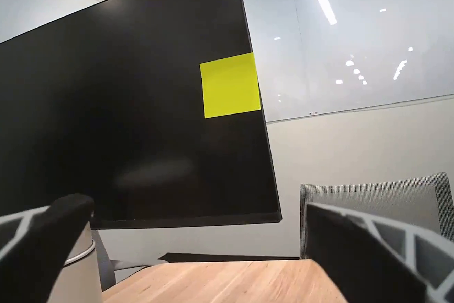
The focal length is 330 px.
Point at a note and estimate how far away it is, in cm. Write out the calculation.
Location: (229, 86)
Opposite edges: (225, 57), (233, 114)
Apparent size = √((233 - 225)² + (114 - 57)²) = 58 px
True size ≈ 7.6 cm
Depth = focal length · true size / apparent size = 330 · 7.6 / 58 = 43.2 cm
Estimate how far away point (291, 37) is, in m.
2.749
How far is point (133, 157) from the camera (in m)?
0.503
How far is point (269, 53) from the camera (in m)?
2.837
